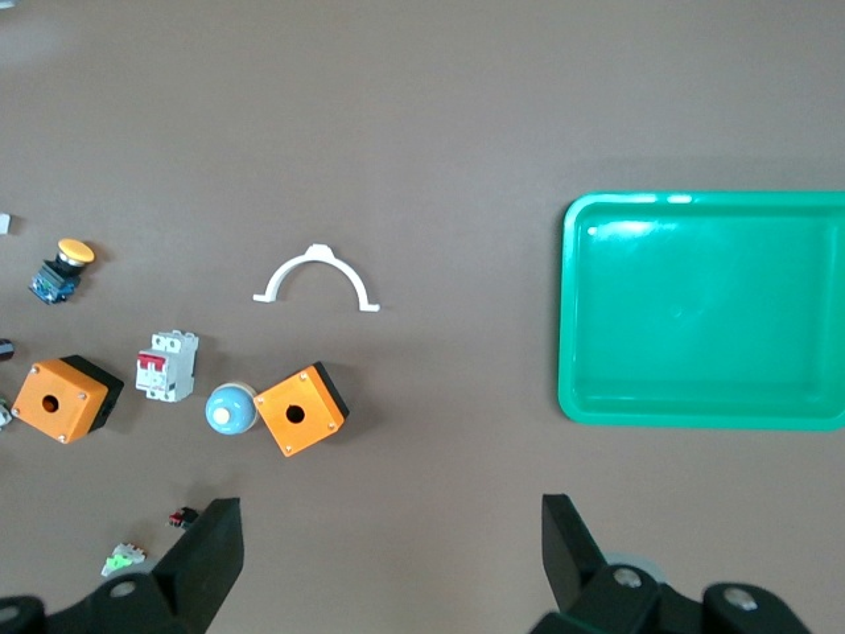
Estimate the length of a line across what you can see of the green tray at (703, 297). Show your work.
Real size ≈ 26.3 cm
Edges: (701, 192), (701, 425)
Size in the image = 425 - 192 = 233 px
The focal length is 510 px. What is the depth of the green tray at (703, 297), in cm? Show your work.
Distance = focal length * real size / size in the image = 510 * 26.3 / 233 = 57.6 cm
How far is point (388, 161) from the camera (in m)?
0.602
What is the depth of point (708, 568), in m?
0.624
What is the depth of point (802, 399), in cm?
58.9
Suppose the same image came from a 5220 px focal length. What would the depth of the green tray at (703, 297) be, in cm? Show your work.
Distance = focal length * real size / size in the image = 5220 * 26.3 / 233 = 589.2 cm
